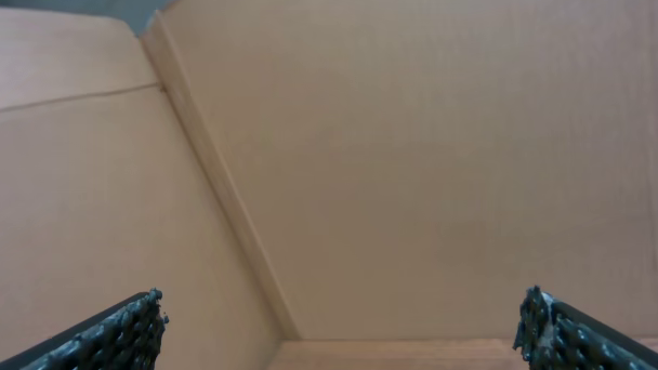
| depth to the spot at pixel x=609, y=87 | 44.1 centimetres |
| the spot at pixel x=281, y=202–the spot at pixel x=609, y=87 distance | 55.8 centimetres |
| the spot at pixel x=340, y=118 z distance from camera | 60.3 centimetres |
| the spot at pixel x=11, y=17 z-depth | 52.9 centimetres |
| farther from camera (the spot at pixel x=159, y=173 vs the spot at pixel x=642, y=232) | the spot at pixel x=159, y=173 |
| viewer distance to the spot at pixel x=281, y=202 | 72.4 centimetres |
